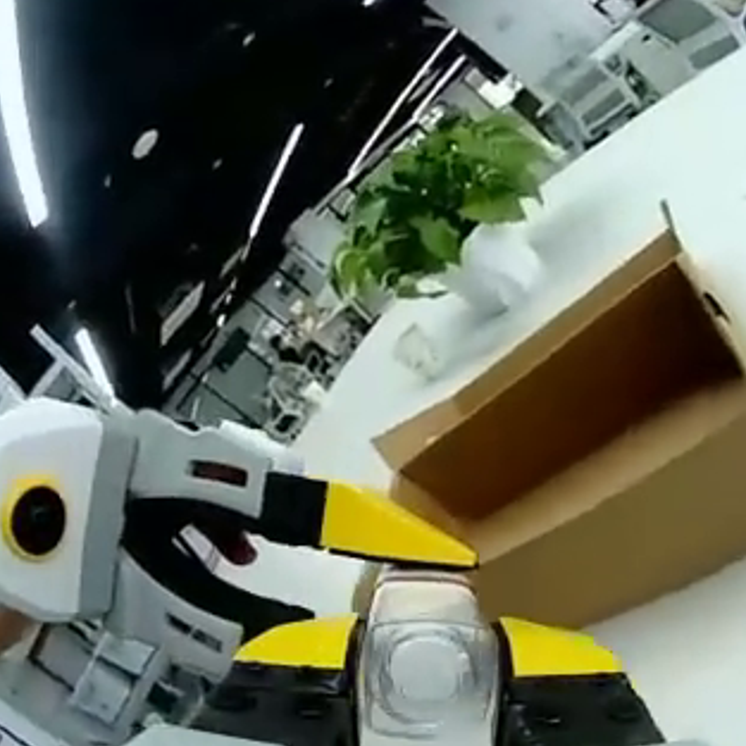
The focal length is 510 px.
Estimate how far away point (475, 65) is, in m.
4.868
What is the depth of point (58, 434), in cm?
12.7
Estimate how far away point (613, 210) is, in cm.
68.6
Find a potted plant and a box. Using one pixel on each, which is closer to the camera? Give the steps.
Potted plant: pixel (437, 220), depth ~ 64.4 cm
Box: pixel (628, 454), depth ~ 33.8 cm
Comparison: 33.8 < 64.4
Answer: box
